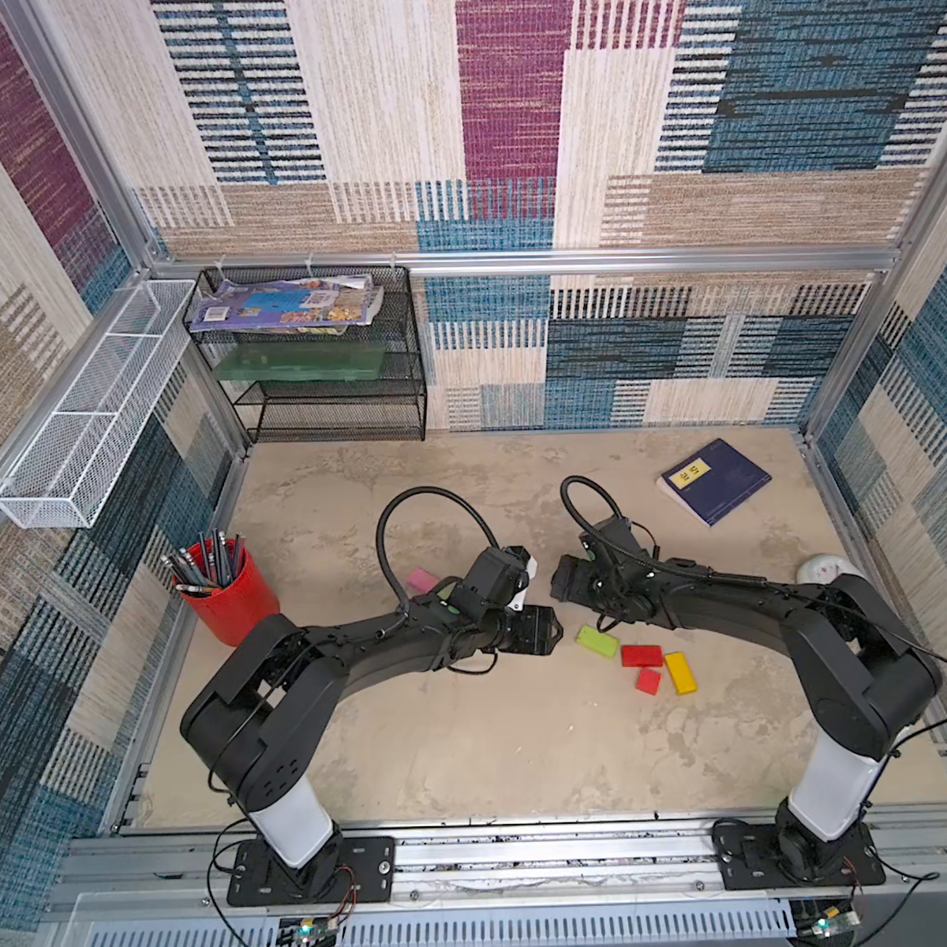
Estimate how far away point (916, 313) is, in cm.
95.9
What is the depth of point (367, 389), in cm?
116.8
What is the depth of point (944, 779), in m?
0.824
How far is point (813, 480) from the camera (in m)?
1.175
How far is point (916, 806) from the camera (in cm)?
81.3
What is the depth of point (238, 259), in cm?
94.9
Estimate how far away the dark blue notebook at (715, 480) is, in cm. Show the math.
Edge pixels: (693, 453), (737, 507)
Real span ~ 13.2 cm
Apparent span = sqrt((737 - 693)**2 + (507 - 453)**2) = 70 px
Focal length ~ 600 px
Distance from the camera = focal length * real span / apparent span = 600 * 13.2 / 70 = 113.1 cm
